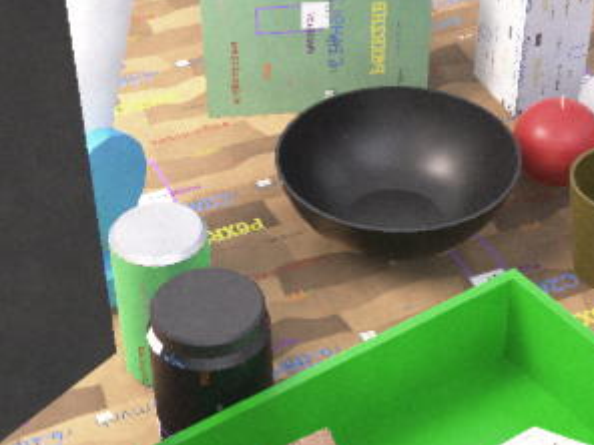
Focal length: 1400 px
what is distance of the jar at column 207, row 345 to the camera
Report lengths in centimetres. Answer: About 83.9 cm.
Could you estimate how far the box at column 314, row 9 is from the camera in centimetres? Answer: About 117.1 cm.
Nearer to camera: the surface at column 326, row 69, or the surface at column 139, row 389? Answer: The surface at column 139, row 389.
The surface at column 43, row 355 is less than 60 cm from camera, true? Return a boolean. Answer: False
